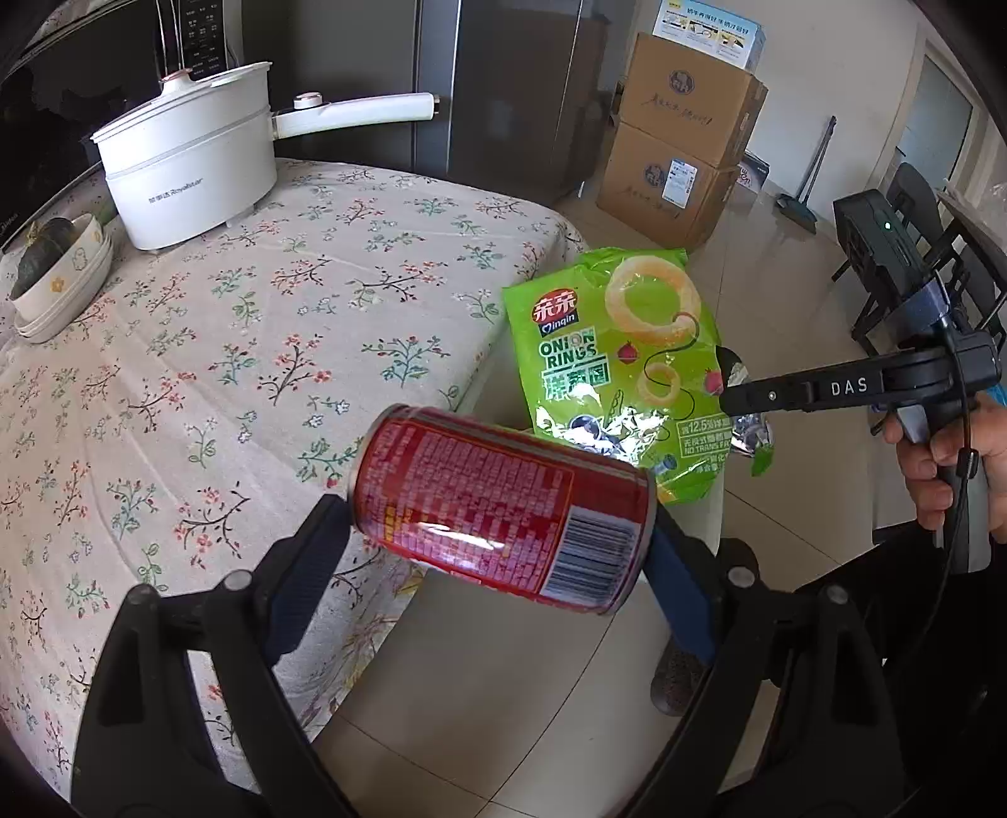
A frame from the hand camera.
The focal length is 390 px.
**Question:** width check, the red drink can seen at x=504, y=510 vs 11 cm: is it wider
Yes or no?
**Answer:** No.

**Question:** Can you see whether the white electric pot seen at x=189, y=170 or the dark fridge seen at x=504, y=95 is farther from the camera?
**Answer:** The dark fridge.

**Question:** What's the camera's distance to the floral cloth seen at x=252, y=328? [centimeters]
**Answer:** ~25.1 cm.

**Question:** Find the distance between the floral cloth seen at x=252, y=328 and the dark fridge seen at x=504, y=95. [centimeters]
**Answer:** ~54.5 cm.

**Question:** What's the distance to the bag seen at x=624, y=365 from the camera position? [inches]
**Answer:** ~9.1 in.

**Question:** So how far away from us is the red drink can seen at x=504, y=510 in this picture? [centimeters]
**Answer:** ~9.7 cm.

